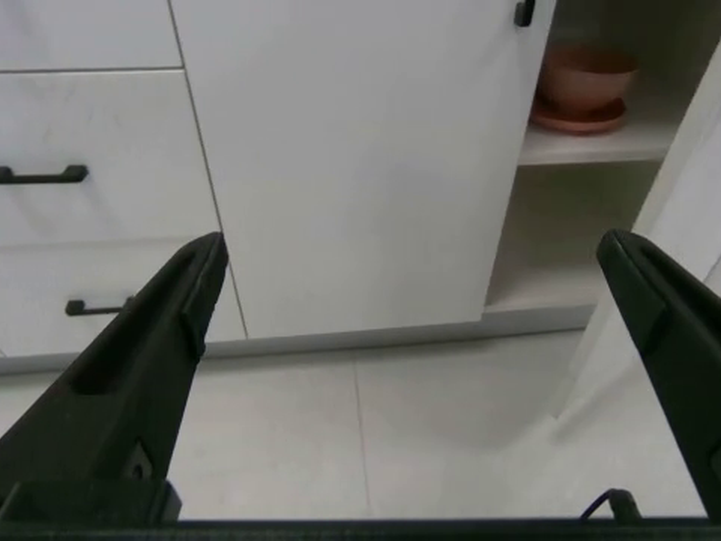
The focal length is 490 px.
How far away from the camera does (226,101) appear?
53.0 centimetres

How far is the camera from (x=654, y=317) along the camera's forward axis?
0.102 metres

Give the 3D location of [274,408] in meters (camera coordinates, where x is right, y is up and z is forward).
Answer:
(-0.135, -0.218, 0.790)

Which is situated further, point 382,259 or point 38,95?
point 382,259

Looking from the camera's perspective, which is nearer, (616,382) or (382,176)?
(382,176)

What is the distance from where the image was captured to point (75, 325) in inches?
28.47

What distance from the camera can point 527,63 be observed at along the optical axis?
1.739ft

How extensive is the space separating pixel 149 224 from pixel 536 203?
71.5 cm

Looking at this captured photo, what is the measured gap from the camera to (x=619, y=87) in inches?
26.09

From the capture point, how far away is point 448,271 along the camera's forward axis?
0.715m

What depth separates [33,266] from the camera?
0.656 meters

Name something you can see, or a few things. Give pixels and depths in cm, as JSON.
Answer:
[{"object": "drawers", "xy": [38, 151], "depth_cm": 55.5}, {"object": "pink bowl", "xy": [586, 74], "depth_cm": 64.6}, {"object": "shelf", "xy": [580, 146], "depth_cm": 64.4}]

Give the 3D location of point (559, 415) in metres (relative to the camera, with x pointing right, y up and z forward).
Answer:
(0.324, -0.235, 0.783)

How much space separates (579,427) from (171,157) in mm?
706

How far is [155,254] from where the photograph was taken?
0.652m

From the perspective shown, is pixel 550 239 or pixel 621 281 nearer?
pixel 621 281

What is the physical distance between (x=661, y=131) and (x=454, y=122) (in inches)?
13.31

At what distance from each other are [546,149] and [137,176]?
50.5 centimetres
